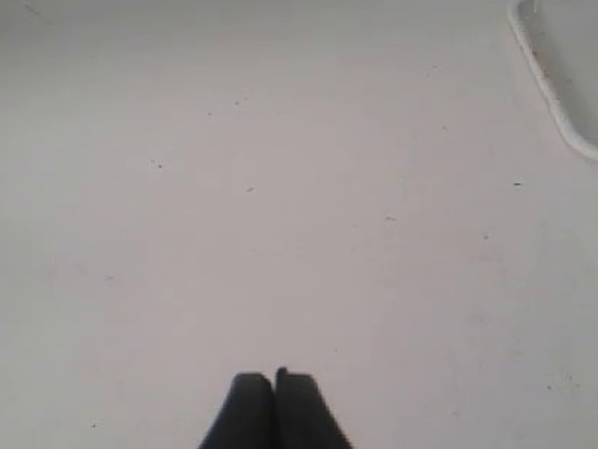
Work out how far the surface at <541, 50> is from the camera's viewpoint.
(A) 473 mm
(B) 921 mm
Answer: (A)
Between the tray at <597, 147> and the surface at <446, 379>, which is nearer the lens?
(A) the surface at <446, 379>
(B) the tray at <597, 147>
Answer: (A)
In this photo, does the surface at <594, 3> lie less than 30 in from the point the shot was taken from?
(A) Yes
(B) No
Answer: (A)
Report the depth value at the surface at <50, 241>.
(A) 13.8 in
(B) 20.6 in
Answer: (A)
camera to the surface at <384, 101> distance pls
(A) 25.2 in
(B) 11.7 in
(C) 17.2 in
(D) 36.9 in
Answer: (C)
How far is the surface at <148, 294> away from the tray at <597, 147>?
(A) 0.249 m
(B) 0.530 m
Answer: (A)
